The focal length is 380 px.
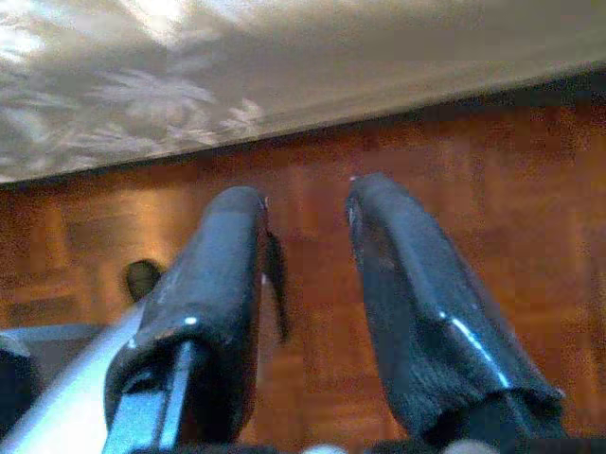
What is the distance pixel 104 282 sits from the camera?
703 mm

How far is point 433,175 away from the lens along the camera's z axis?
0.661 meters

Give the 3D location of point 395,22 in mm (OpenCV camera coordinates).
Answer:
(76, -161, 297)

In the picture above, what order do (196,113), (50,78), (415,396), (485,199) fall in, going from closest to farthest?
(415,396)
(50,78)
(196,113)
(485,199)

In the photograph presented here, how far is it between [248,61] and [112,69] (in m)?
0.109

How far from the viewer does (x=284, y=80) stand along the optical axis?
355mm

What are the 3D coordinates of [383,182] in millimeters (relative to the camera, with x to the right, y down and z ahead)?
(19, -10, 87)

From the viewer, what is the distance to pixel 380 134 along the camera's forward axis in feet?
2.116

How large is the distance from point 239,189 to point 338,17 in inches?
9.98

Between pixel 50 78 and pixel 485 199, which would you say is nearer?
pixel 50 78

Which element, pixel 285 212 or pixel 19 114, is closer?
pixel 19 114

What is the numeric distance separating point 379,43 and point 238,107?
153 mm

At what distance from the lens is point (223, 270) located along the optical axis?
0.061m

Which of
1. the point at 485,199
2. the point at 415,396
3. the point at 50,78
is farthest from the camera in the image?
the point at 485,199

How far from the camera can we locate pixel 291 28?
289 millimetres

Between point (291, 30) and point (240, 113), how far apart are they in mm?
129

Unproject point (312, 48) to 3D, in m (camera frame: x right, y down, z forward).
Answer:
(0.011, -0.147, 0.315)

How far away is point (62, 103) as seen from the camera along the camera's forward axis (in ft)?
1.096

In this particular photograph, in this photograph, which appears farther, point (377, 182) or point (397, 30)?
point (397, 30)

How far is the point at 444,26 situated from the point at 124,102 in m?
0.290

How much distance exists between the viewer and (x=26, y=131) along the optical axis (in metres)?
0.369

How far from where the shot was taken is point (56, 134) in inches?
15.15

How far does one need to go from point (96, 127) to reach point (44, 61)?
0.110 m
